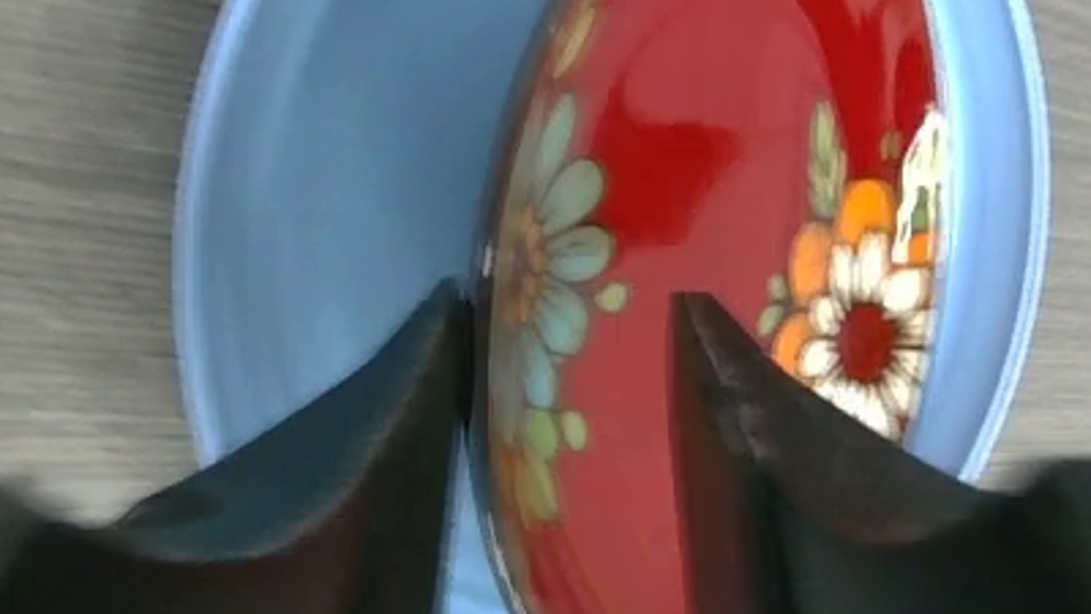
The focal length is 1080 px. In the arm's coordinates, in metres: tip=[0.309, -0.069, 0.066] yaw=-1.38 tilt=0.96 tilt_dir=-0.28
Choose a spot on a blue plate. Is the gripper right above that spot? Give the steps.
Blue plate: pixel (383, 12)
Going straight down, the gripper lands at: (537, 295)
Gap right in the picture ≈ -0.009 m
Gap up in the picture ≈ 0.043 m
Picture right, in the arm's axes = (cos(yaw), sin(yaw)) = (cos(-1.38), sin(-1.38)) = (0.190, -0.982)
Picture up, in the arm's axes = (-sin(yaw), cos(yaw)) = (0.982, 0.190)
Move = gap right · picture right + gap up · picture up = -0.009 · (0.190, -0.982) + 0.043 · (0.982, 0.190) = (0.041, 0.017) m
Target = tip + move = (0.309, -0.069) + (0.041, 0.017) = (0.350, -0.052) m
Distance to move = √(0.041² + 0.017²) = 0.044 m
Lined up (within 0.02 m)? 0.044 ≥ 0.02, so no
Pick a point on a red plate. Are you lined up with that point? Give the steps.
Red plate: pixel (726, 135)
Going straight down, the gripper lands at: (537, 295)
Gap right in the picture ≈ 0.046 m
Gap up in the picture ≈ 0.023 m
Picture right, in the arm's axes = (cos(yaw), sin(yaw)) = (cos(-1.38), sin(-1.38)) = (0.190, -0.982)
Picture up, in the arm's axes = (-sin(yaw), cos(yaw)) = (0.982, 0.190)
Move = gap right · picture right + gap up · picture up = 0.046 · (0.190, -0.982) + 0.023 · (0.982, 0.190) = (0.031, -0.041) m
Target = tip + move = (0.309, -0.069) + (0.031, -0.041) = (0.340, -0.110) m
Distance to move = √(0.031² + (-0.041)²) = 0.051 m
Lined up (within 0.02 m)? 0.051 ≥ 0.02, so no
